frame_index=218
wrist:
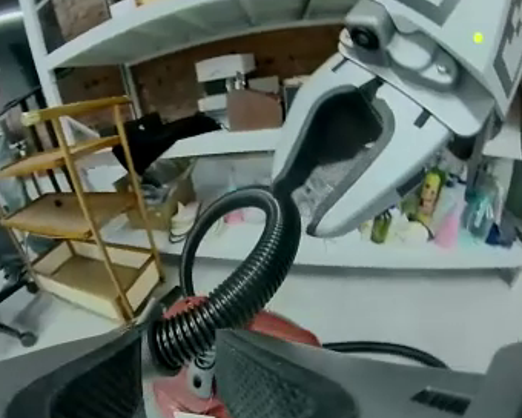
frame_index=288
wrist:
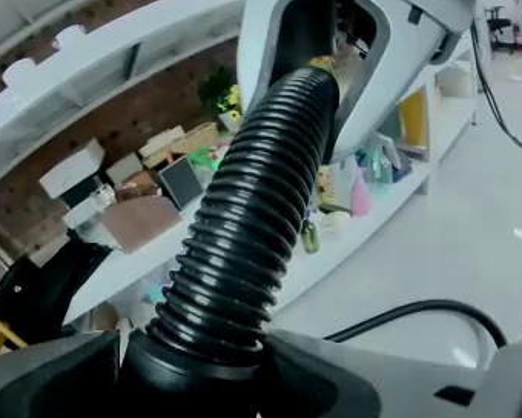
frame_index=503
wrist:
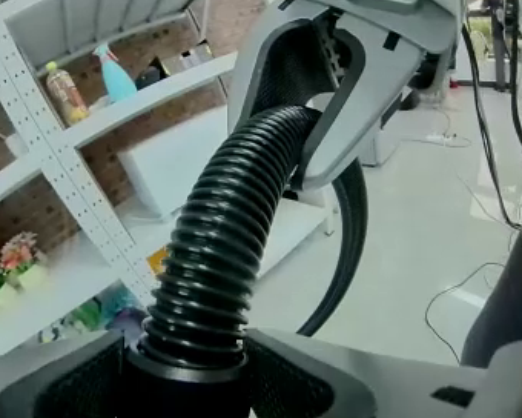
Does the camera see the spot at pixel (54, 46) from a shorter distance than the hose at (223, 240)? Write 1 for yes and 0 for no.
0
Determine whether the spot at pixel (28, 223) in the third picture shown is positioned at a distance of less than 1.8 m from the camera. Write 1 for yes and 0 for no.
1
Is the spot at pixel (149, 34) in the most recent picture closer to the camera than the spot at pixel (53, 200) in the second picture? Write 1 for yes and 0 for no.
0
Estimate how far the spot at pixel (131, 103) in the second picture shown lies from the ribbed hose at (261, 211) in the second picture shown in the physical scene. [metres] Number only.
1.039
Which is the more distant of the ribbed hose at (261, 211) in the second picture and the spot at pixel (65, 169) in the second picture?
spot at pixel (65, 169) in the second picture
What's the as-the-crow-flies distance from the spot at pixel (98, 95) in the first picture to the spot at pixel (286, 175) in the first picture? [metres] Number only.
1.592
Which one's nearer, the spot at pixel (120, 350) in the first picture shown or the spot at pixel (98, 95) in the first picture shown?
spot at pixel (120, 350) in the first picture shown
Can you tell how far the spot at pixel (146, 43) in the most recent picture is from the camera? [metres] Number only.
1.059
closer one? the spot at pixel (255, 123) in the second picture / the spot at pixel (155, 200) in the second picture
spot at pixel (255, 123) in the second picture
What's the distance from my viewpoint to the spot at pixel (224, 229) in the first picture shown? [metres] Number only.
0.975
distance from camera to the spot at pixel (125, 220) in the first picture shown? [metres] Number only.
1.018
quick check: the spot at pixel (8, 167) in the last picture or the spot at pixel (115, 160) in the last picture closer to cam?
spot at pixel (8, 167) in the last picture
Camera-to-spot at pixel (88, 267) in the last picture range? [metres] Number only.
0.654
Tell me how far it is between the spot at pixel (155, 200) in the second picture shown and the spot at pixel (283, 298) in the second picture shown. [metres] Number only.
0.554
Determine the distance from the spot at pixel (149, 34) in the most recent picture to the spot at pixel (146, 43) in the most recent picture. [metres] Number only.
0.063
